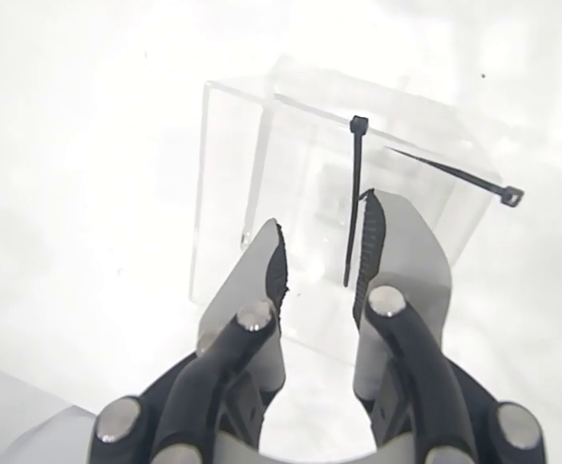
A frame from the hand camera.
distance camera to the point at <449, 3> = 4.2 in
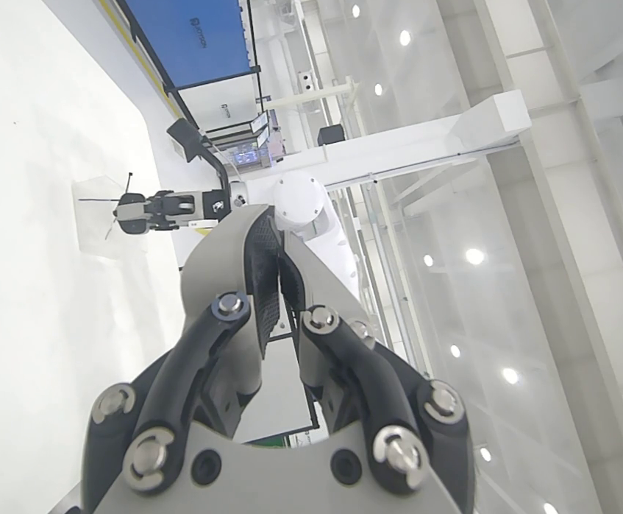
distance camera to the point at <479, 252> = 137.0 in
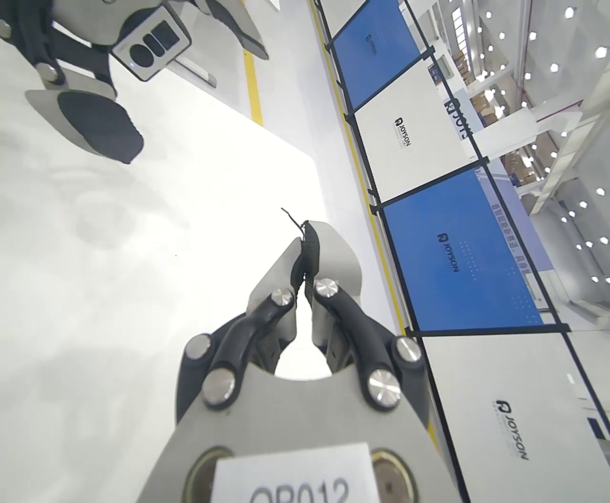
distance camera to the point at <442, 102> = 71.8 in
